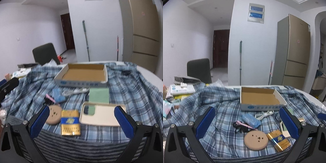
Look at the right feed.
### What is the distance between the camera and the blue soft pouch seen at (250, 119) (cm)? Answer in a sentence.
The blue soft pouch seen at (250, 119) appears at a camera distance of 26.3 cm.

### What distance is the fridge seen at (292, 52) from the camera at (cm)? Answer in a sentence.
The distance from the camera to the fridge seen at (292, 52) is 96.2 cm.

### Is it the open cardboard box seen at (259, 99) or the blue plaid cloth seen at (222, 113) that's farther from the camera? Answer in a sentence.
Between the blue plaid cloth seen at (222, 113) and the open cardboard box seen at (259, 99), the one that lies farther from the camera is the open cardboard box.

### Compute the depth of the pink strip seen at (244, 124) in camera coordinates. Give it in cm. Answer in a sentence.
The pink strip seen at (244, 124) sits 25.5 cm from the camera.

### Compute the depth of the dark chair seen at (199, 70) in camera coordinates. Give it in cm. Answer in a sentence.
The dark chair seen at (199, 70) appears at a camera distance of 93.0 cm.

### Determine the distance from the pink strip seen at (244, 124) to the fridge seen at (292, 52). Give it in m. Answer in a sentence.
The segment joining the pink strip seen at (244, 124) and the fridge seen at (292, 52) has a length of 1.190 m.

